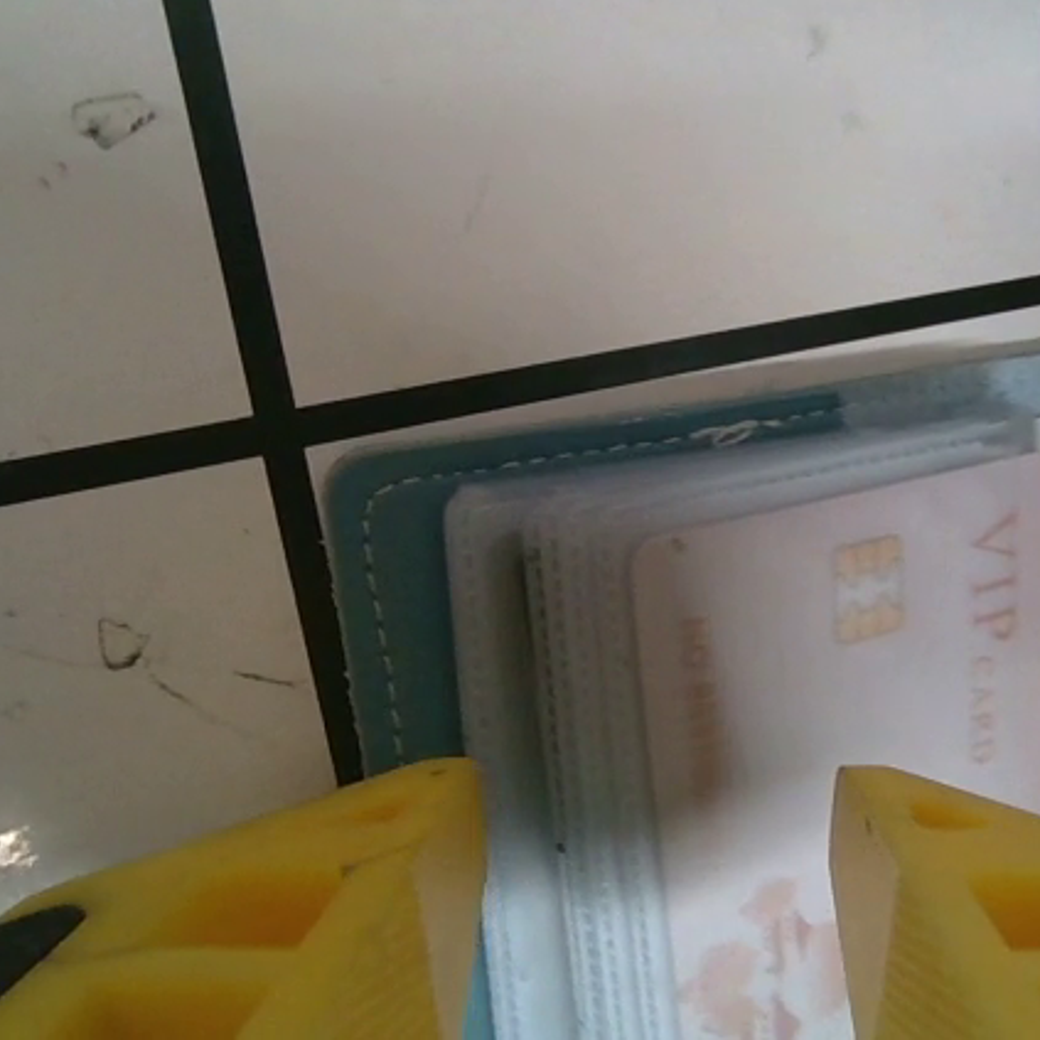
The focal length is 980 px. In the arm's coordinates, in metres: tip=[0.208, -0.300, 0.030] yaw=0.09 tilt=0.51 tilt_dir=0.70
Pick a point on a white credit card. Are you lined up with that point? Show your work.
White credit card: at (876, 628)
Going straight down, the gripper lands at: (627, 773)
Error right in the picture ≈ 0.031 m
Error up in the picture ≈ 0.010 m
Picture right, in the arm's axes = (cos(yaw), sin(yaw)) = (cos(0.09), sin(0.09)) = (0.996, 0.090)
Picture up, in the arm's axes = (-sin(yaw), cos(yaw)) = (-0.090, 0.996)
Move = error right × picture right + error up × picture up = 0.031 × (0.996, 0.090) + 0.010 × (-0.090, 0.996) = (0.030, 0.013) m
Goal = tip + move = (0.208, -0.300) + (0.030, 0.013) = (0.238, -0.287) m
Length of the move = √(0.030² + 0.013²) = 0.033 m
Lined up (within 0.02 m)? 0.033 ≥ 0.02, so no
